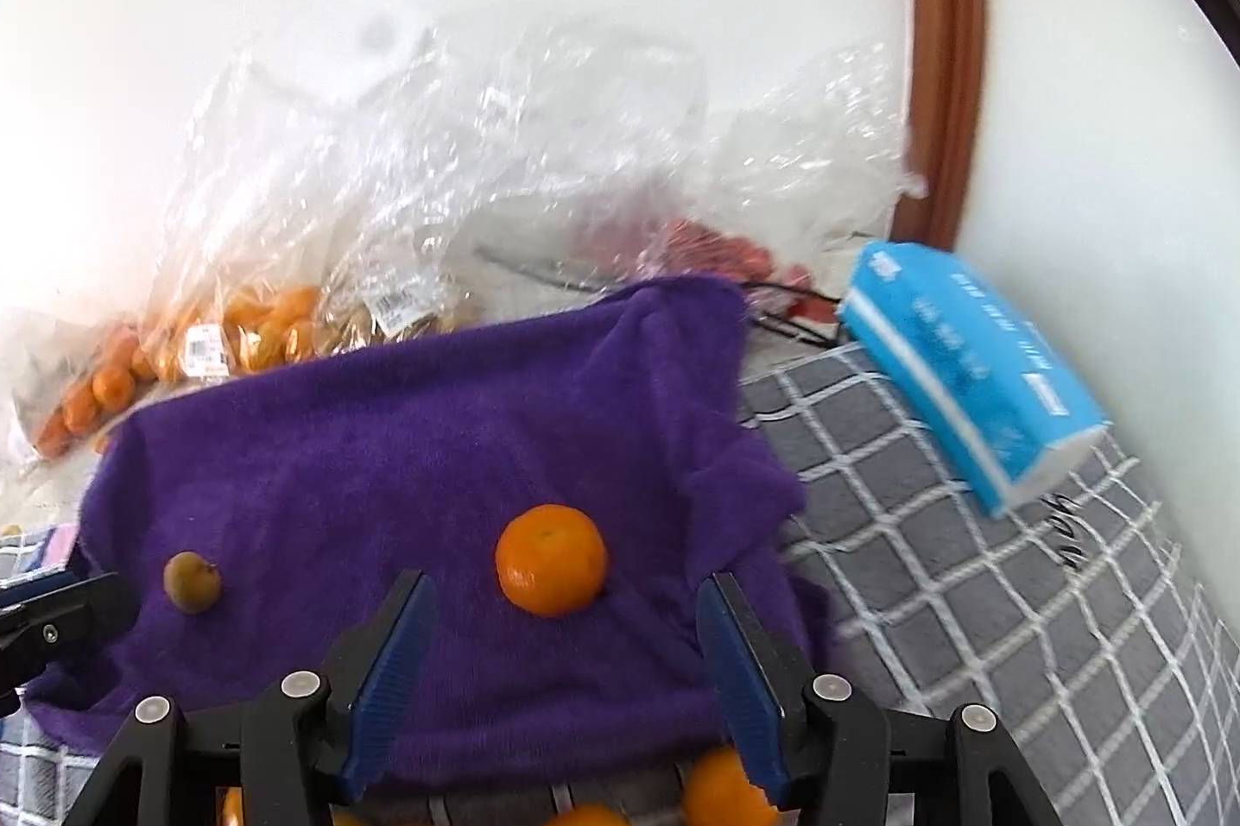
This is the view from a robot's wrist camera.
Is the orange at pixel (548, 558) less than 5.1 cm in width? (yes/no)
yes

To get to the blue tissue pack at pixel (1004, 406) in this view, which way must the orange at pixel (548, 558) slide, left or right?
right

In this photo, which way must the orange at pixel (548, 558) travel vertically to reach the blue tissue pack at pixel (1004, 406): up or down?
up

